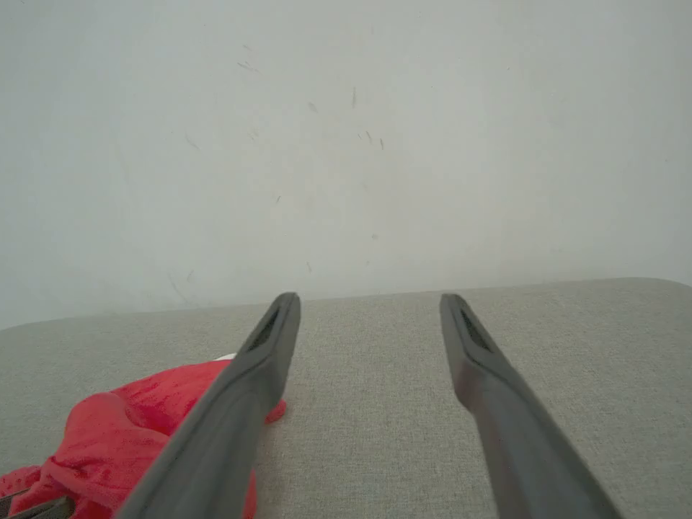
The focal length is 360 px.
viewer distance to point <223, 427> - 6.9 cm
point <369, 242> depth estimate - 61.6 cm
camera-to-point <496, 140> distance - 52.1 cm
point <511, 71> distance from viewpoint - 47.9 cm
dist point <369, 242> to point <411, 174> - 13.7 cm
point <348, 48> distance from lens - 49.2 cm
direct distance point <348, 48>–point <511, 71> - 23.1 cm
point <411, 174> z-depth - 55.8 cm
